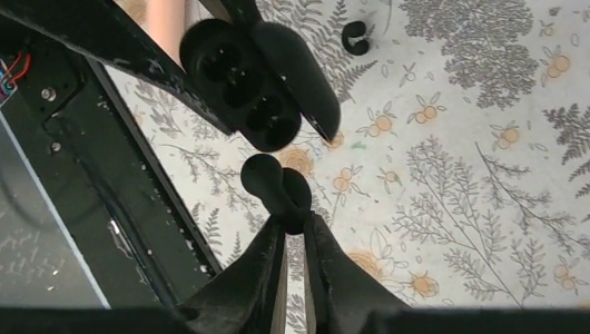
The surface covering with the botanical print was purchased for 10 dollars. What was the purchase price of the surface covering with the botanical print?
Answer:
The surface covering was purchased for 10 dollars.
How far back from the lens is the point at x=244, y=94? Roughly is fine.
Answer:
The point at x=244, y=94 sits about 7 in away.
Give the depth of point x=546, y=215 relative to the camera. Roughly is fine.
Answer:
14 in, roughly.
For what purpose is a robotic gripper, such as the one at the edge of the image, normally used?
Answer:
A robotic gripper is normally used for grasping and holding objects.
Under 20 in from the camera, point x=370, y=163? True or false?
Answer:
true
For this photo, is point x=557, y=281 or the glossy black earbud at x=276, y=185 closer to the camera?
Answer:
The glossy black earbud at x=276, y=185, it seems.
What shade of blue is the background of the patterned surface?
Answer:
It is white, not blue.
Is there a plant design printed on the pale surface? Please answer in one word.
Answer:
Yes
